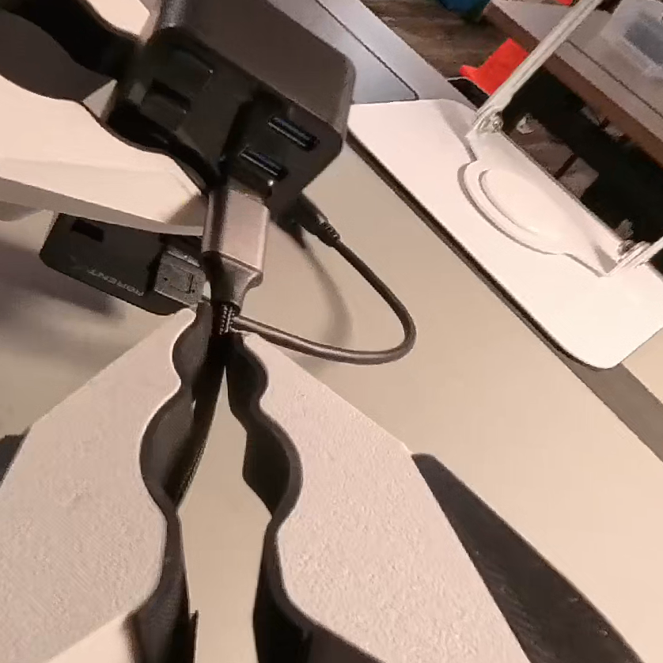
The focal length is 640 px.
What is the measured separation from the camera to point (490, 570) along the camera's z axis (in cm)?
8.0

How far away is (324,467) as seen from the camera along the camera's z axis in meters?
0.093

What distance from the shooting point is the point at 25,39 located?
16.9 cm

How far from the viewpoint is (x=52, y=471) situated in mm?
84

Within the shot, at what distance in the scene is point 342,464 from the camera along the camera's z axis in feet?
0.310

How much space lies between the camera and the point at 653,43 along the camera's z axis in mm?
1846
